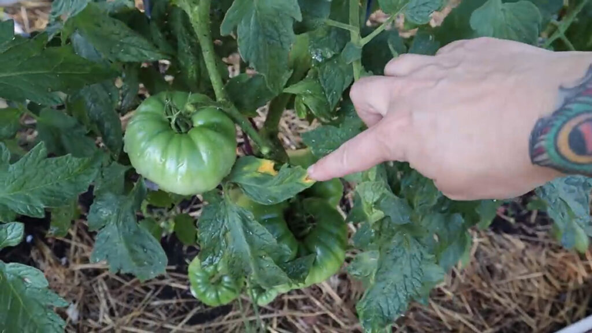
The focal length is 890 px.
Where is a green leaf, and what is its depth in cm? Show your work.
Position in the image: (125, 236)
Edge pixels: (103, 194), (147, 278)
Apparent size = sqrt((147 - 103)**2 + (278 - 194)**2) = 95 px
Real size ~ 6.9 cm
Depth = focal length * real size / apparent size = 890 * 6.9 / 95 = 64.6 cm
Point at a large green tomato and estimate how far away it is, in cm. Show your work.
Position in the image: (180, 143)
Edge pixels: (130, 120), (231, 166)
Apparent size = sqrt((231 - 130)**2 + (166 - 120)**2) = 111 px
Real size ~ 7.5 cm
Depth = focal length * real size / apparent size = 890 * 7.5 / 111 = 60.1 cm
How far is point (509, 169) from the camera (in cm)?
50.5
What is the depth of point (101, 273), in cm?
93.9
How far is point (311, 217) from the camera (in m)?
0.766
